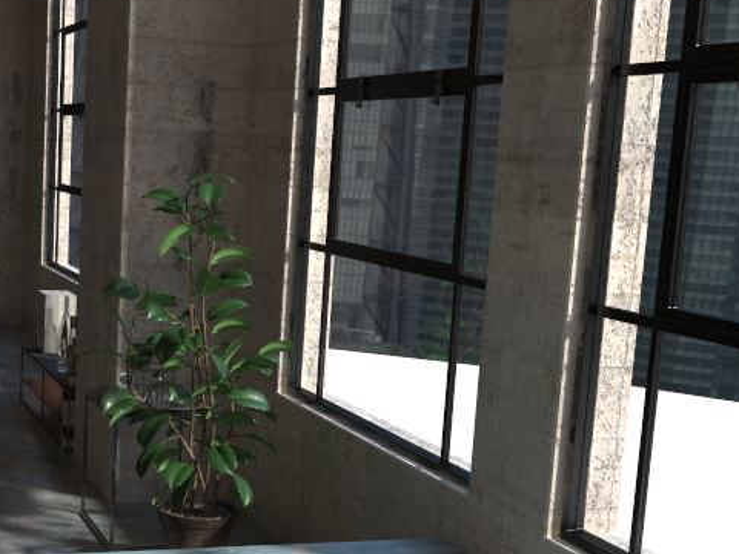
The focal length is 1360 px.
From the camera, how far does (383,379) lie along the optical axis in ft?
16.3

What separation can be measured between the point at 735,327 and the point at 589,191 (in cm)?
68

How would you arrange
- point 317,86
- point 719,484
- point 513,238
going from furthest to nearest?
1. point 317,86
2. point 513,238
3. point 719,484

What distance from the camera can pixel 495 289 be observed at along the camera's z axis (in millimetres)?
4069

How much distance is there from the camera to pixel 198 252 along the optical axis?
6212mm

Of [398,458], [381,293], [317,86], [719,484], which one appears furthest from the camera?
[317,86]

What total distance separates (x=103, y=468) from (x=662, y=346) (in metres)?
3.57

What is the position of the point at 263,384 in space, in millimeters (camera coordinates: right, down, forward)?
(-467, 473, 5971)

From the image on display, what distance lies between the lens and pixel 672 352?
11.1ft

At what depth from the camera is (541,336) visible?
3.82 meters

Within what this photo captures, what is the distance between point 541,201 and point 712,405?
0.86 metres

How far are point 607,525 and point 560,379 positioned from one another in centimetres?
41

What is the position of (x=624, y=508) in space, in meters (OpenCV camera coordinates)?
(0.66, 0.60, 3.54)

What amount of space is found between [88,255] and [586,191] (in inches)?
142

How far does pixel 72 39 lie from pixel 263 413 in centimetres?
590

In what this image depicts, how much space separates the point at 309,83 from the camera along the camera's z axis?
570cm

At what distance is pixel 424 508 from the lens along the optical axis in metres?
4.45

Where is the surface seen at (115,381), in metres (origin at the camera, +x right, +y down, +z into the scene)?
(-1.15, 0.47, 6.12)

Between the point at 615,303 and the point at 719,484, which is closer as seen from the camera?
the point at 719,484

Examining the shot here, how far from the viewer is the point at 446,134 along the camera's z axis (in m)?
4.56

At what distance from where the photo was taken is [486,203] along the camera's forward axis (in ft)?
14.1

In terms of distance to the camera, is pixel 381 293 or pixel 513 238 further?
pixel 381 293

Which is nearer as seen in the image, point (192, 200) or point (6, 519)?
point (6, 519)
